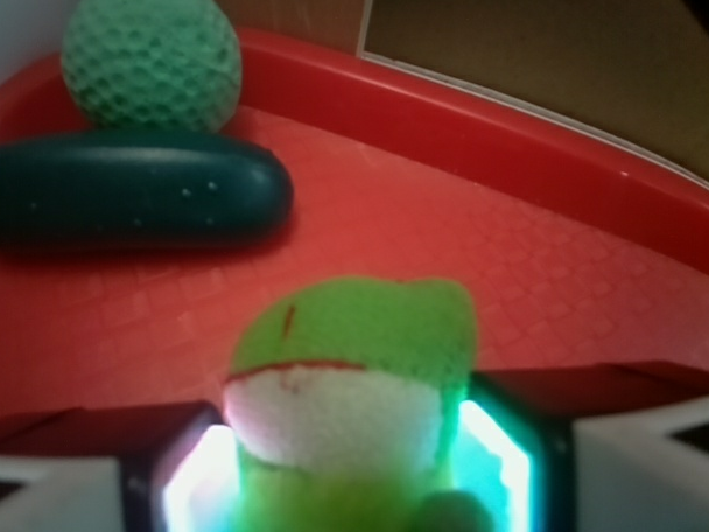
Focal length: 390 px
**Question:** Give the depth of pixel x=619, y=237 relative to the camera.
(1) 79 millimetres
(2) 123 millimetres
**Answer:** (2) 123 millimetres

**Question:** Judging from the image, how far is pixel x=549, y=135 from pixel x=695, y=333?
(1) 75 millimetres
(2) 161 millimetres
**Answer:** (1) 75 millimetres

**Question:** Please give distance of pixel x=657, y=191 from pixel x=583, y=222. Roughly is fine.
**Answer:** 22 millimetres.

**Question:** Can you tell me which is farther away, pixel x=86, y=63 or pixel x=583, y=222?
(1) pixel x=583, y=222
(2) pixel x=86, y=63
**Answer:** (1) pixel x=583, y=222

